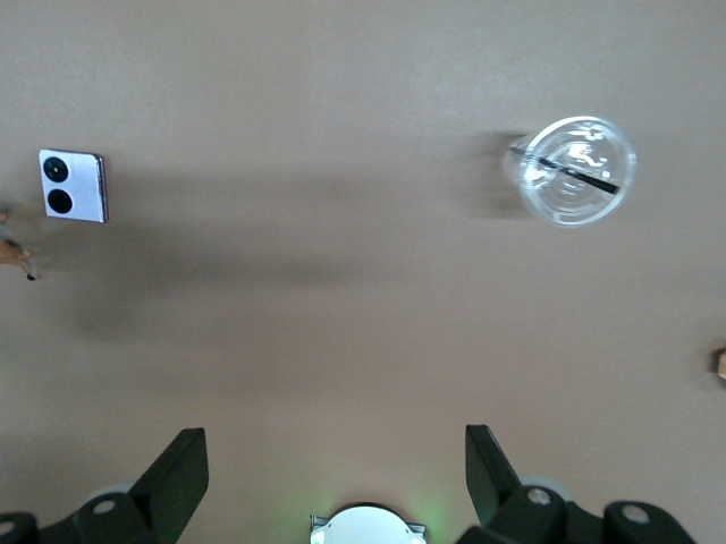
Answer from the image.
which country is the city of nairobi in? kenya
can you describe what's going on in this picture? a camera looks down at a mostly empty surface with a few things spread out near the edges, including a phone and a clear cup. black gripper fingers poke in from the bottom corners, with a white rounded part between them. little bits of other objects are cut off at the left and right edges.
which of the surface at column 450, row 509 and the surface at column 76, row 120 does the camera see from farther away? The surface at column 450, row 509
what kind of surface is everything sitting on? it's a plain, smooth beige-brown surface with some soft shadows on it.
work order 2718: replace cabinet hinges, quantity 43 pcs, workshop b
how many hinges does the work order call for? 43 pcs
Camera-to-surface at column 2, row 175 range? 22.2 inches
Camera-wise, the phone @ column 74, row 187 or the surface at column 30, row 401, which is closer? The phone @ column 74, row 187
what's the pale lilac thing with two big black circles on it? it's a phone lying with its back and camera lenses facing up.
